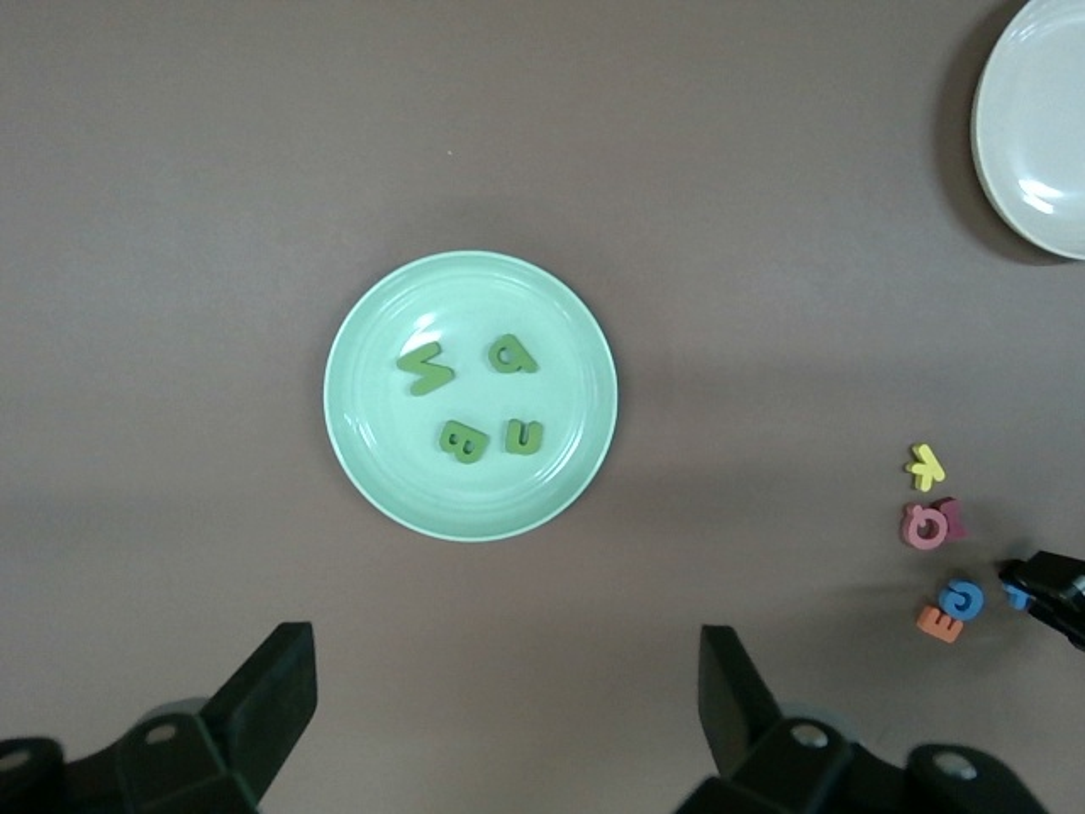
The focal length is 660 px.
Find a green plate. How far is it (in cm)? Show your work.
Position in the image: (472, 380)
Edges: (324, 395), (616, 395)
Apparent size = 616 − 324 = 292 px
Physical size ≈ 19.8 cm
Depth = focal length × physical size ÷ apparent size = 660 × 19.8 ÷ 292 = 44.8 cm
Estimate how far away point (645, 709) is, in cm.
52.0
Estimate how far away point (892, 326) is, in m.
0.492
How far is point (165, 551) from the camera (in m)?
0.473
